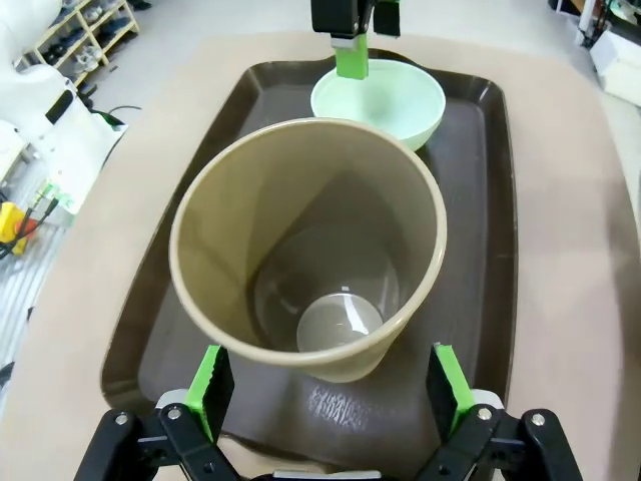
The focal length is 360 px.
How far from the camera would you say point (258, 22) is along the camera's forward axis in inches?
83.70

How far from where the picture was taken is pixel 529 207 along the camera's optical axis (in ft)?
0.941

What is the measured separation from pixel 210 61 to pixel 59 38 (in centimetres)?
269.8

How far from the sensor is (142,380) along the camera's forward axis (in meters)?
0.254

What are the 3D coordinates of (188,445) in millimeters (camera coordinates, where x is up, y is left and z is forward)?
(-50, 35, 79)

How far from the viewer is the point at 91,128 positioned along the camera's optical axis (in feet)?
1.586

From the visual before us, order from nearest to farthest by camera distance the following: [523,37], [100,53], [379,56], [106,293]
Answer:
[106,293] < [379,56] < [523,37] < [100,53]

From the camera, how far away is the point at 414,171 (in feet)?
0.364

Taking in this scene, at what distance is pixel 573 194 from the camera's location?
0.943 feet

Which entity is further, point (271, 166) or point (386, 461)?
point (386, 461)

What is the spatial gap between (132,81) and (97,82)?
43.9cm

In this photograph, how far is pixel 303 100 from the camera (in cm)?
37.7

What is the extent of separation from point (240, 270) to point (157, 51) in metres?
2.758

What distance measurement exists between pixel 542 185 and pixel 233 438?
337 mm

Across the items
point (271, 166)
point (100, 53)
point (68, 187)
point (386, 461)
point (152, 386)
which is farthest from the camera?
point (100, 53)

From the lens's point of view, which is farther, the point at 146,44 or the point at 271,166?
the point at 146,44

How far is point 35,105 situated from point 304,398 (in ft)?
1.702

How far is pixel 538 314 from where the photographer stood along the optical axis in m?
0.243

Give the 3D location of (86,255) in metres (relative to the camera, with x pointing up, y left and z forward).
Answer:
(-0.006, 0.250, 0.324)

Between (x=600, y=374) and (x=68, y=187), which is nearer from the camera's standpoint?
(x=600, y=374)

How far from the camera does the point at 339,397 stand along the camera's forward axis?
0.234 metres

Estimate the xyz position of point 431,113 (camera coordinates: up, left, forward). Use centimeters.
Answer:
(11.8, -9.2, 29.3)

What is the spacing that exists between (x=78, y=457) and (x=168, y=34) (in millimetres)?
2935
